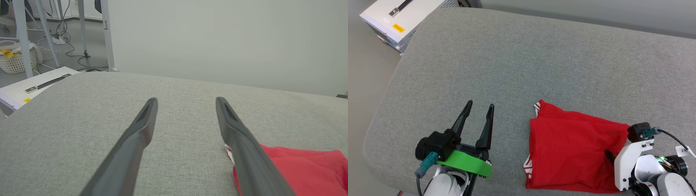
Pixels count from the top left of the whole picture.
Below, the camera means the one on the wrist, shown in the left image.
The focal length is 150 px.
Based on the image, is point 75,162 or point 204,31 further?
point 204,31

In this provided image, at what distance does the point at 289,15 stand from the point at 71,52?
1.641 m

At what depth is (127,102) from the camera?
1.009 ft

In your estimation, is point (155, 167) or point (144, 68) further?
point (144, 68)

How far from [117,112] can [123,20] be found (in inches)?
14.14

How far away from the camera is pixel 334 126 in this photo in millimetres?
308

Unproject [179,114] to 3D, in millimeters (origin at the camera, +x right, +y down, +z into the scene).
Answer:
(11, 32, 286)

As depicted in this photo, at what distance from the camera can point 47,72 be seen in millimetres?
716

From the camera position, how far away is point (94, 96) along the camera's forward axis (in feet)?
1.038

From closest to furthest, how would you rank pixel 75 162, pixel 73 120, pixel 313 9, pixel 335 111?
pixel 75 162 → pixel 73 120 → pixel 335 111 → pixel 313 9

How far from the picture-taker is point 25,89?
59.1 centimetres

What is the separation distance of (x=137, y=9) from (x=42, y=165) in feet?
1.534

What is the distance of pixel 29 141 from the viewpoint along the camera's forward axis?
21.8cm

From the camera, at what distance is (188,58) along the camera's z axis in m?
0.564

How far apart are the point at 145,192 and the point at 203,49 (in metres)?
0.493

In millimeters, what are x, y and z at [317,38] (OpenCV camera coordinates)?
(557, -233, 510)

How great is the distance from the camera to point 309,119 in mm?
320
